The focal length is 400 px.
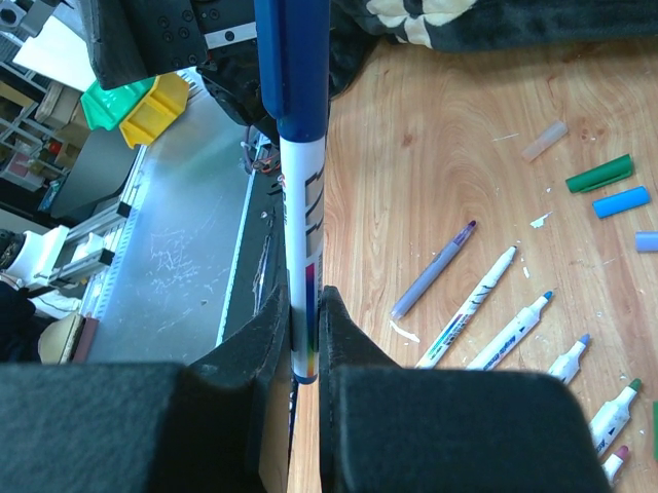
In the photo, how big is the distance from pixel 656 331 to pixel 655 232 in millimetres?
61

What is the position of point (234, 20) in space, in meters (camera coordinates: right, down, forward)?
(-0.057, -0.141, 0.249)

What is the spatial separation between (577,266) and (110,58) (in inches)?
12.07

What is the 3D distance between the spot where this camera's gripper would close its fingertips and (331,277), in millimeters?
265

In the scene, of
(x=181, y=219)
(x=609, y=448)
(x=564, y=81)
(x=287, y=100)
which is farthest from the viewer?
(x=181, y=219)

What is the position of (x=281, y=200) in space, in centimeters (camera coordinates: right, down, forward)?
(-5.8, -5.6, 52.0)

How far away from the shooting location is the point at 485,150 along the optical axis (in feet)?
1.196

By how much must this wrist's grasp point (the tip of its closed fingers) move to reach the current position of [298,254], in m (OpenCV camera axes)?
(-0.001, -0.017, -0.045)

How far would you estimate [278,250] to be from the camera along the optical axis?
0.483m

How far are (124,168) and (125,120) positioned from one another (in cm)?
19.9

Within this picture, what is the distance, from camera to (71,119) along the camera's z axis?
12.782 feet

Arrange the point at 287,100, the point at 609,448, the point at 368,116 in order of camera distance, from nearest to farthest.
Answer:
the point at 287,100 → the point at 609,448 → the point at 368,116

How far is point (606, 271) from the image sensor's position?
26.5 centimetres

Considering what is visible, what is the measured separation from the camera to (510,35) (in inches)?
13.14

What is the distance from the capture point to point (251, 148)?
62.0 cm

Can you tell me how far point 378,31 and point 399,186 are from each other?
208mm

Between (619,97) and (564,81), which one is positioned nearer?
(619,97)

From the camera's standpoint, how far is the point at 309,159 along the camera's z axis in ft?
0.283

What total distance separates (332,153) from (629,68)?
300 millimetres

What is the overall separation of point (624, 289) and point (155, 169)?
2.735ft

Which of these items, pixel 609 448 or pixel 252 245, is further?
pixel 252 245

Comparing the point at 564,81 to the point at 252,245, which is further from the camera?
the point at 252,245

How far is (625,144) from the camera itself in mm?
292

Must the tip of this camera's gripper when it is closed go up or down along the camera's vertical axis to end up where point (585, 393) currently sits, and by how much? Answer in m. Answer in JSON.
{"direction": "down", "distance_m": 0.073}

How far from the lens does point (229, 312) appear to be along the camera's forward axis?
19.13 inches

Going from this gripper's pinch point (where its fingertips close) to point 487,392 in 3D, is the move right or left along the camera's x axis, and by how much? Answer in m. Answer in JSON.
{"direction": "right", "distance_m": 0.020}

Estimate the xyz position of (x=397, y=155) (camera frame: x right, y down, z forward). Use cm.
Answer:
(7.7, -9.5, 43.1)
